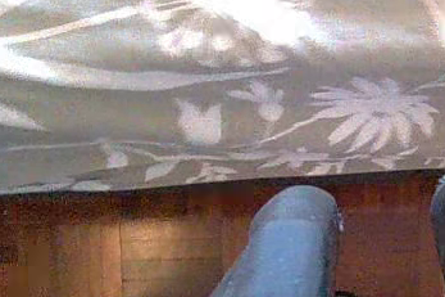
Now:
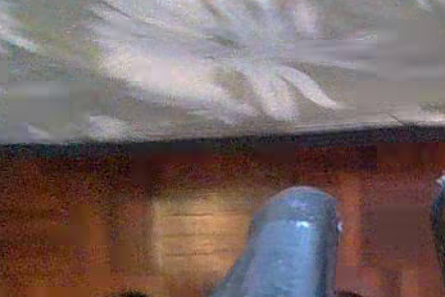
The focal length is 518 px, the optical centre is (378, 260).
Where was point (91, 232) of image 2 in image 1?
out of view
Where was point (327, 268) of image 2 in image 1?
on the gripper
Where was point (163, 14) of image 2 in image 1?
out of view
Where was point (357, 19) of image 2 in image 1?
out of view
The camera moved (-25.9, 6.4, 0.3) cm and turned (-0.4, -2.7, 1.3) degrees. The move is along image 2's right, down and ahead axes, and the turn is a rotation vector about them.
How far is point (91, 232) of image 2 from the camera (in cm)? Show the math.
In image 1: out of view, so can't triangulate
Estimated depth ~ 65.5 cm
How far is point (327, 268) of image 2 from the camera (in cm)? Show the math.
In image 1: it moves with the camera, so can't triangulate
Estimated depth ~ 7.1 cm
